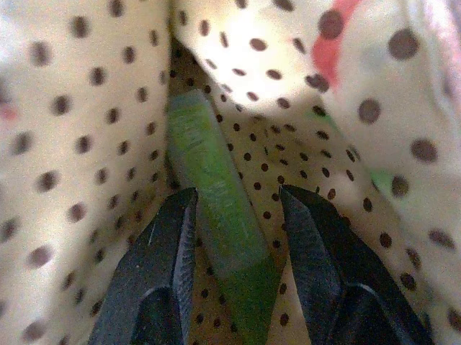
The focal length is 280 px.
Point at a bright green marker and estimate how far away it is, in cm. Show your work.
Position in the image: (217, 195)
Edges: (199, 227), (252, 207)
Apparent size = sqrt((252 - 199)**2 + (227 - 207)**2) = 57 px
Real size ~ 2.3 cm
Distance from the camera = focal length * real size / apparent size = 280 * 2.3 / 57 = 11.3 cm
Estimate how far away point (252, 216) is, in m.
0.115
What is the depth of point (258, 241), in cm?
11.5
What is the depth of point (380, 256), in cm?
8.1
